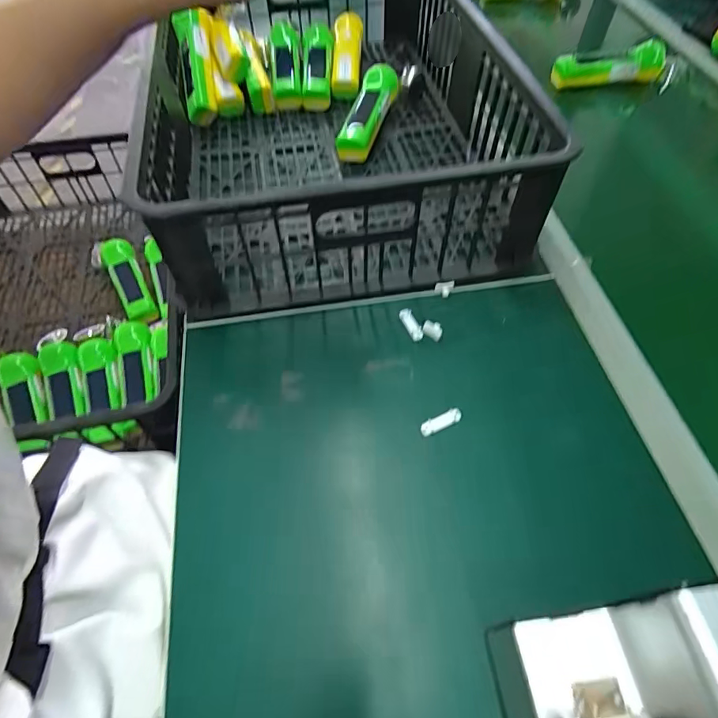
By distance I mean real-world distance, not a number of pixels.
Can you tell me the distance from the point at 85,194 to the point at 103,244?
173 millimetres

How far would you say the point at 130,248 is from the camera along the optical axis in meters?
0.808

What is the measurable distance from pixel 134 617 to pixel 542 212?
50.4cm

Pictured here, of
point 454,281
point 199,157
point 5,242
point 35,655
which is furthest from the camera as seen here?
point 5,242

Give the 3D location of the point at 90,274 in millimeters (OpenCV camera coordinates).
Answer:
(-480, -151, 823)

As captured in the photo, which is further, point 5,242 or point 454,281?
point 5,242

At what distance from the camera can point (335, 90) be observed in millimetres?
722

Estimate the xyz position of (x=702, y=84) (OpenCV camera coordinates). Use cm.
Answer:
(70.8, -56.6, 94.9)

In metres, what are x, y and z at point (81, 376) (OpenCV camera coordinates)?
(-0.389, 0.024, 0.644)

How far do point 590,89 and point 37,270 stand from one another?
39.79 inches

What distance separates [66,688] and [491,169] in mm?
498

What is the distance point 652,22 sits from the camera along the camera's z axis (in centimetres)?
109.3

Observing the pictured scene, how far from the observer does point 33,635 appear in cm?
31.4

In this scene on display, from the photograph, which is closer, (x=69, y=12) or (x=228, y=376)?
(x=69, y=12)

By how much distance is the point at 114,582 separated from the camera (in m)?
0.364

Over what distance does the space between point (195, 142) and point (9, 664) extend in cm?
61.9

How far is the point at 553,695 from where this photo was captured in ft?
0.772

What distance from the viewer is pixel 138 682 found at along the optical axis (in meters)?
0.332

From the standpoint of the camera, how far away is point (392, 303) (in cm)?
48.8

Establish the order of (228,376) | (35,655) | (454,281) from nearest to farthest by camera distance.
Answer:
(35,655), (228,376), (454,281)

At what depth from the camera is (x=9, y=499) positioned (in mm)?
300

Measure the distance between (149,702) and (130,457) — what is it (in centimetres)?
22.9

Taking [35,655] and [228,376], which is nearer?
[35,655]
